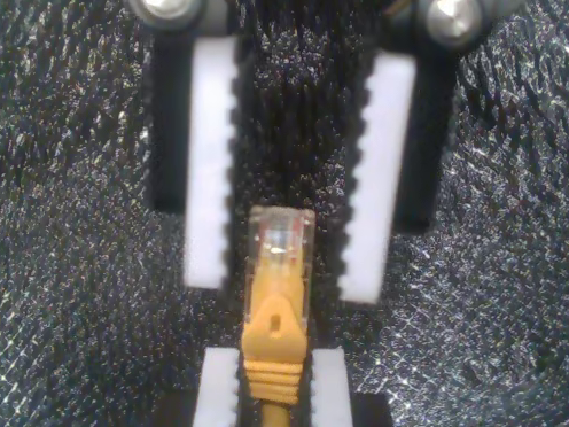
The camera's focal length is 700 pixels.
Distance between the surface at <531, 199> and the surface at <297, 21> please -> 0.162 metres.
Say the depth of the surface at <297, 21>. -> 0.389 metres.
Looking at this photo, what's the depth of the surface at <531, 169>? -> 0.383 metres.
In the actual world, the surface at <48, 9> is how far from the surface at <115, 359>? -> 0.201 metres.
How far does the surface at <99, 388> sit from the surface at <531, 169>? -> 0.270 metres.
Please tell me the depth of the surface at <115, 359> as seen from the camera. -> 0.397 metres.
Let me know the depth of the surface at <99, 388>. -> 0.397 metres.
